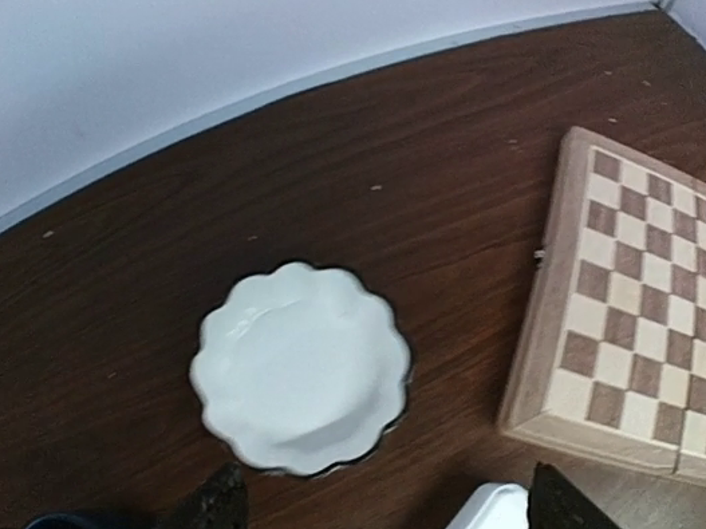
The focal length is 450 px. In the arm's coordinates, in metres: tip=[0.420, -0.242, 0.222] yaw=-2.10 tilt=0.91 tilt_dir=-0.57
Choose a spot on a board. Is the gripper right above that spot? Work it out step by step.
Board: pixel (632, 354)
Spot straight below the gripper: (370, 479)
Offset right in the image ≈ 0.196 m
Offset up in the image ≈ 0.080 m
Image right, in the arm's axes = (cos(yaw), sin(yaw)) = (cos(-2.10), sin(-2.10)) = (-0.505, -0.863)
Image up, in the arm's axes = (-sin(yaw), cos(yaw)) = (0.863, -0.505)
Move = offset right * image right + offset up * image up = 0.196 * (-0.505, -0.863) + 0.080 * (0.863, -0.505) = (-0.030, -0.210) m
Goal = tip + move = (0.420, -0.242) + (-0.030, -0.210) = (0.390, -0.452) m
Distance to move = sqrt((-0.030)^2 + (-0.210)^2) = 0.212 m
Lined up (within 0.02 m)? 0.212 >= 0.02, so no
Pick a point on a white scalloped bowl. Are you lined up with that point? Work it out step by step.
White scalloped bowl: pixel (302, 363)
Spot straight below the gripper: (370, 479)
Offset right in the image ≈ -0.049 m
Offset up in the image ≈ 0.078 m
Image right, in the arm's axes = (cos(yaw), sin(yaw)) = (cos(-2.10), sin(-2.10)) = (-0.505, -0.863)
Image up, in the arm's axes = (-sin(yaw), cos(yaw)) = (0.863, -0.505)
Move = offset right * image right + offset up * image up = -0.049 * (-0.505, -0.863) + 0.078 * (0.863, -0.505) = (0.092, 0.003) m
Goal = tip + move = (0.420, -0.242) + (0.092, 0.003) = (0.512, -0.239) m
Distance to move = sqrt(0.092^2 + 0.003^2) = 0.092 m
Lined up (within 0.02 m)? 0.092 >= 0.02, so no
